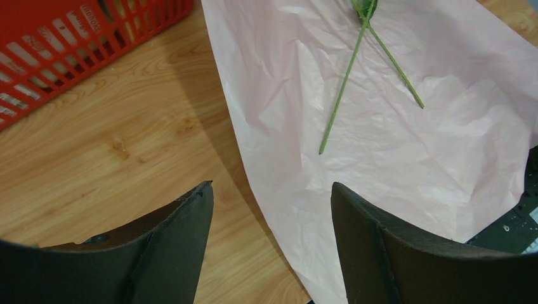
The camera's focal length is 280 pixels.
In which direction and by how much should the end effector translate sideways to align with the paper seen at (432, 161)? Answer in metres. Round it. right by 0.24 metres
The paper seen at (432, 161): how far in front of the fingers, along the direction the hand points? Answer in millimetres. 168 millimetres
